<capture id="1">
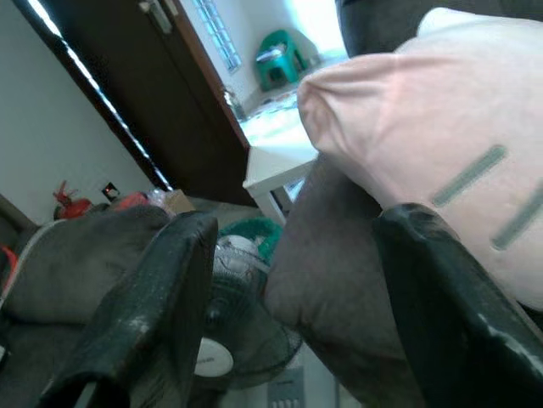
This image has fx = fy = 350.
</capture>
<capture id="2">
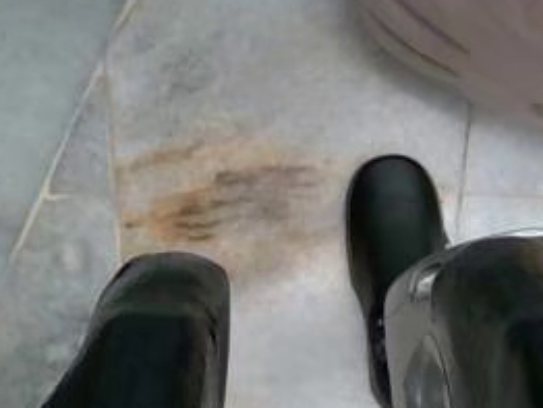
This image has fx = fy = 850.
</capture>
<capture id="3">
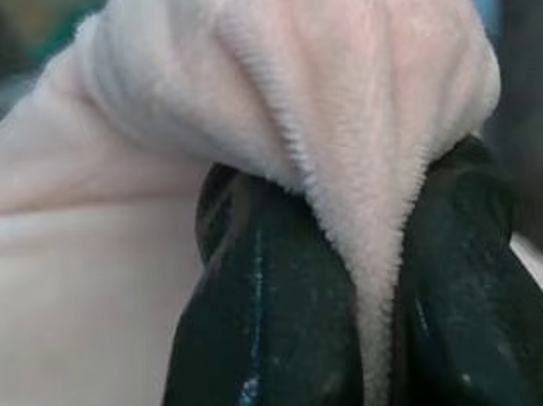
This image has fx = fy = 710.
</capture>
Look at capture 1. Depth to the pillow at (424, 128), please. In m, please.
0.296 m

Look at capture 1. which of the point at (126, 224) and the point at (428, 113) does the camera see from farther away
the point at (126, 224)

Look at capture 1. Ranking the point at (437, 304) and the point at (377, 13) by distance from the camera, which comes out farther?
the point at (377, 13)

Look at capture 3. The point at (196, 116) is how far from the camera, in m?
0.076 m

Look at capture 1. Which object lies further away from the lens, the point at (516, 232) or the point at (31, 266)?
the point at (31, 266)

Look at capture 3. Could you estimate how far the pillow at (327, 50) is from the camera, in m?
0.072 m

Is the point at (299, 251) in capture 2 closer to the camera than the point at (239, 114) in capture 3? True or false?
false

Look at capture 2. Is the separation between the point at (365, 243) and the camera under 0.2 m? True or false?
false

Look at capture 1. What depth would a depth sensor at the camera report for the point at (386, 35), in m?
0.690 m

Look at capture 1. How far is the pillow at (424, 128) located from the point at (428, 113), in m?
0.014 m

